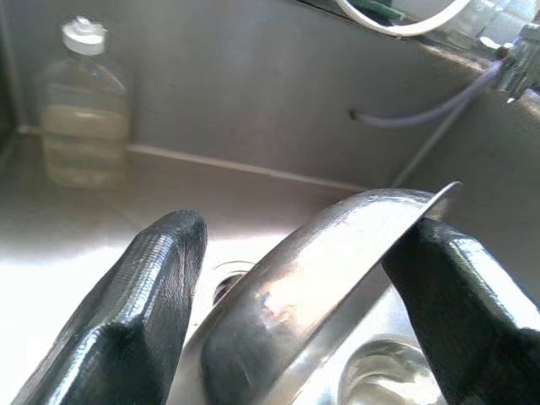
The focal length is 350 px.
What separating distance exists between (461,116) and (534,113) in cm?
9.1

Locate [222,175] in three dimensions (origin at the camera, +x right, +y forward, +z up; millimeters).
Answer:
(-70, 465, 38)

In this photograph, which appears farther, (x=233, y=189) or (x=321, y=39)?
(x=233, y=189)

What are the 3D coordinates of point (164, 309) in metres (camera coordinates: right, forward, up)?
(-0.021, 0.065, -0.021)

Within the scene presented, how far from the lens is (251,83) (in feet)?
1.280

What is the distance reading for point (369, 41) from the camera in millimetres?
376

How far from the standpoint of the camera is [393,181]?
0.541 m

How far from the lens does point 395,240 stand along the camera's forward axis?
0.243ft

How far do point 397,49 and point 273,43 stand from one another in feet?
0.478

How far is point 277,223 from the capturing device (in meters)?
0.443

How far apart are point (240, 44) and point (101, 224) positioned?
24.2 cm

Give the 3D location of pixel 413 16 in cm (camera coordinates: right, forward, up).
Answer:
(17.5, 41.6, 23.3)

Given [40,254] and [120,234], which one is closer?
[40,254]

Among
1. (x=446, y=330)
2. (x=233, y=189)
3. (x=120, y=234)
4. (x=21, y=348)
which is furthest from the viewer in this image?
(x=233, y=189)

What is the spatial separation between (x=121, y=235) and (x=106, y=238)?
0.015m

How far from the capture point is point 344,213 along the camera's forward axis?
0.284 feet

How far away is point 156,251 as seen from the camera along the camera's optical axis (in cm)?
6.9

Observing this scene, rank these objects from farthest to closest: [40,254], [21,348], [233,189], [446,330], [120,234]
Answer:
1. [233,189]
2. [120,234]
3. [40,254]
4. [21,348]
5. [446,330]

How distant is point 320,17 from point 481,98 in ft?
0.771

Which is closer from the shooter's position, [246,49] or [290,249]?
[290,249]

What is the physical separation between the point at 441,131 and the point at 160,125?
1.248 ft

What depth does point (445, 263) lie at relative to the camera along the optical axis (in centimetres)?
6.9

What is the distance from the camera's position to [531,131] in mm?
364
